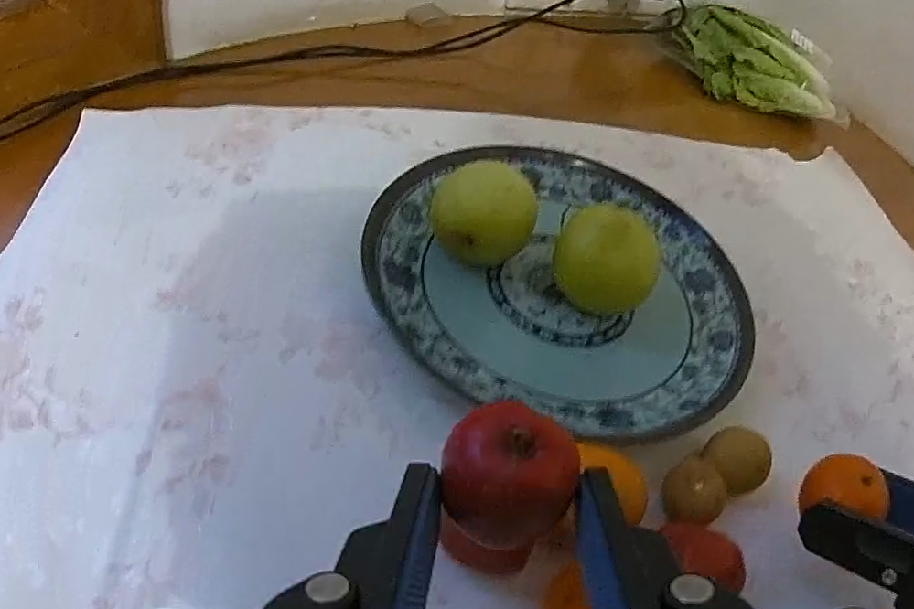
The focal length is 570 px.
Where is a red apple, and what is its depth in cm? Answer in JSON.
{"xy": [512, 465], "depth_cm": 11.0}
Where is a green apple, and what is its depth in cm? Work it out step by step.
Location: (481, 209)
Edges: (446, 249), (521, 174)
Apparent span = √((521 − 446)² + (249 − 174)²) = 106 px
True span ≈ 4.4 cm
Distance = focal length × true span / apparent span = 570 × 4.4 / 106 = 23.7 cm
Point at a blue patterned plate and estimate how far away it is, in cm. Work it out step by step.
Location: (654, 370)
Edges: (366, 223), (752, 356)
Apparent span = √((752 − 366)² + (356 − 223)²) = 408 px
True span ≈ 17.4 cm
Distance = focal length × true span / apparent span = 570 × 17.4 / 408 = 24.3 cm
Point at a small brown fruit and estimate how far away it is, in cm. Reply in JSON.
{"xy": [695, 495], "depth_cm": 17.8}
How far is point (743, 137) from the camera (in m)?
0.44
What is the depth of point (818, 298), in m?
0.30
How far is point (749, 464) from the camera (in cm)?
19.1
